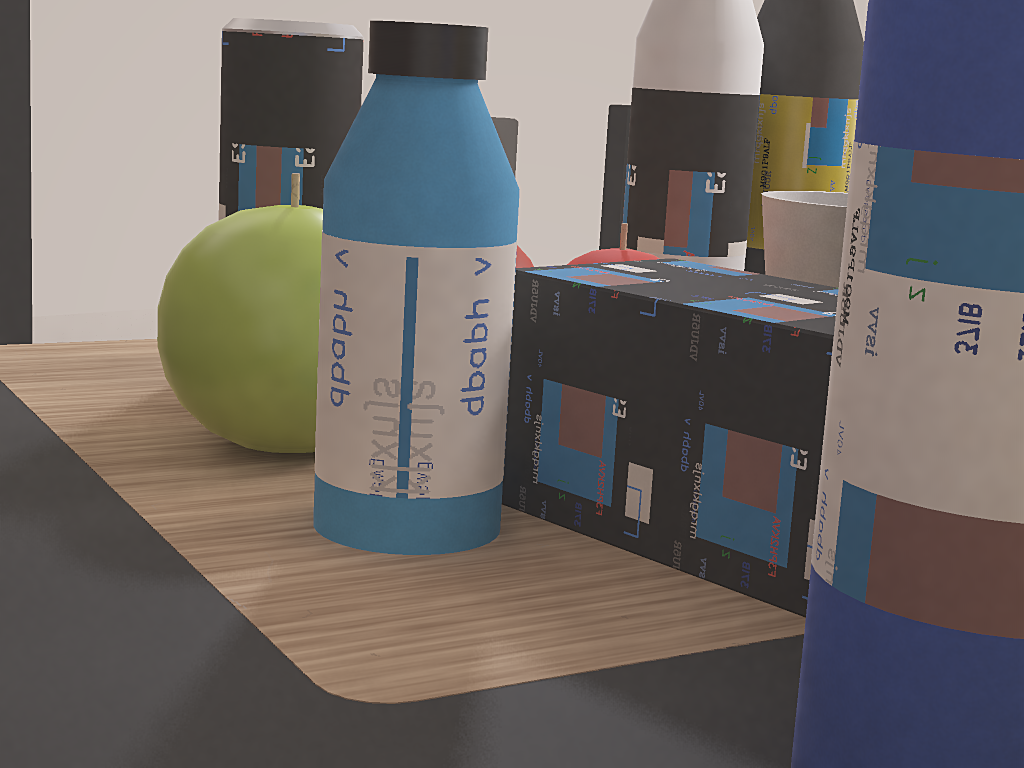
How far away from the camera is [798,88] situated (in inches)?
29.28

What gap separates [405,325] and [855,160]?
0.15m

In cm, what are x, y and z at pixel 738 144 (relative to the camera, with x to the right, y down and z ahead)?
(10.5, -11.1, 71.4)

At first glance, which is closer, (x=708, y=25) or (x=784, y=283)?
(x=784, y=283)

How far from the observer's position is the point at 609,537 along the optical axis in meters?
0.41

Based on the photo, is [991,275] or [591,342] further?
[591,342]

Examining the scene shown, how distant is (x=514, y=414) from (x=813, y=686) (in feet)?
0.58

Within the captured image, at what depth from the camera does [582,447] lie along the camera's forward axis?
0.41 meters

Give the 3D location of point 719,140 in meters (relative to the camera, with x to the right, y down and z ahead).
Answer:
(0.095, -0.112, 0.708)

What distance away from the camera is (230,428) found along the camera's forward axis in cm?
46.3

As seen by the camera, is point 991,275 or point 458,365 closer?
point 991,275

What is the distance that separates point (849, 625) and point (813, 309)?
141 millimetres

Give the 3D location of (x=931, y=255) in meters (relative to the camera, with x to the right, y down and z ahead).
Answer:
(0.066, -0.020, 0.242)

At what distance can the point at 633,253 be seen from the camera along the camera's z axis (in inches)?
23.41

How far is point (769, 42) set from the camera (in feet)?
2.45

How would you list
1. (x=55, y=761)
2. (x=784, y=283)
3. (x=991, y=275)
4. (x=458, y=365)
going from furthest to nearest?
(x=784, y=283)
(x=458, y=365)
(x=55, y=761)
(x=991, y=275)

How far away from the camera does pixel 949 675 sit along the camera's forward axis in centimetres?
25.0

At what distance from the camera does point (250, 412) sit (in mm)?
454

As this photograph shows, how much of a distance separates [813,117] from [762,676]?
18.41 inches

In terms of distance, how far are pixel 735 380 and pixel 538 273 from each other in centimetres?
7.5

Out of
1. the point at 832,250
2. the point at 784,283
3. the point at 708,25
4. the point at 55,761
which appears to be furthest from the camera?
the point at 708,25

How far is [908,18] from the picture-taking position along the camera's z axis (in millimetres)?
242

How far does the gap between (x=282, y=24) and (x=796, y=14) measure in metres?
0.29
